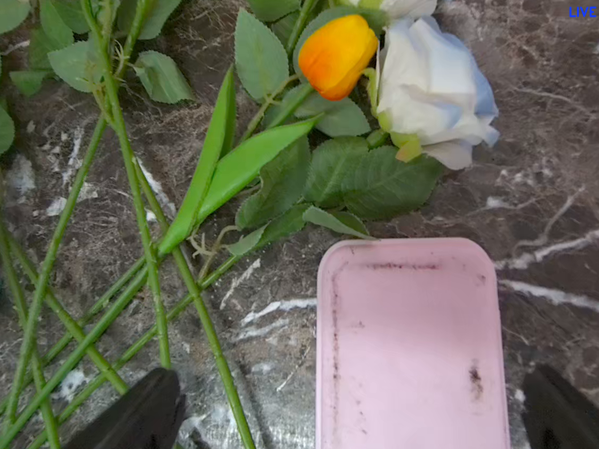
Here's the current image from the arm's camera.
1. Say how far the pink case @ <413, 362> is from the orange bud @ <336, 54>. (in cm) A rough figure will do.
About 15 cm.
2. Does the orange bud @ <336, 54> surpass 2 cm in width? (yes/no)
Yes.
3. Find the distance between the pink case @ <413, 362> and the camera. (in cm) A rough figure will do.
About 18 cm.
